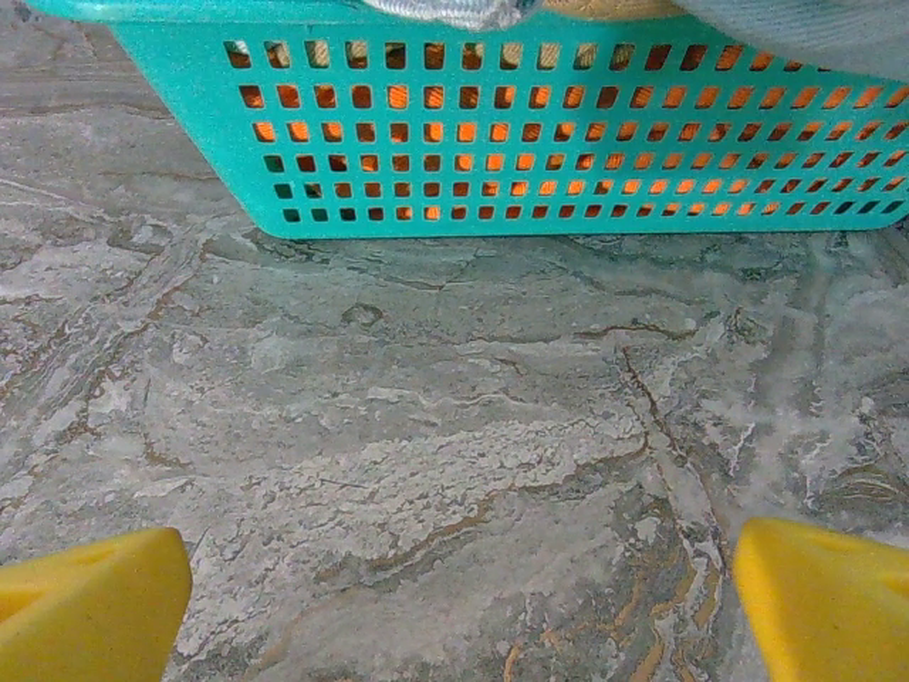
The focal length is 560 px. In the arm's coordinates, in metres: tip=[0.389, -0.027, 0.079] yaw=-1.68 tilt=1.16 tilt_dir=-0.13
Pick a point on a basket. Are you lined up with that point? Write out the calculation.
Basket: at (568, 157)
Going straight down, the gripper lands at: (454, 642)
Offset right in the picture ≈ 0.039 m
Offset up in the picture ≈ 0.138 m
Picture right, in the arm's axes = (cos(yaw), sin(yaw)) = (cos(-1.68), sin(-1.68)) = (-0.109, -0.994)
Picture up, in the arm's axes = (-sin(yaw), cos(yaw)) = (0.994, -0.109)
Move = offset right × picture right + offset up × picture up = 0.039 × (-0.109, -0.994) + 0.138 × (0.994, -0.109) = (0.133, -0.054) m
Goal = tip + move = (0.389, -0.027) + (0.133, -0.054) = (0.522, -0.081) m
Length of the move = √(0.133² + (-0.054)²) = 0.144 m
Lined up (within 0.02 m)? 0.144 ≥ 0.02, so no
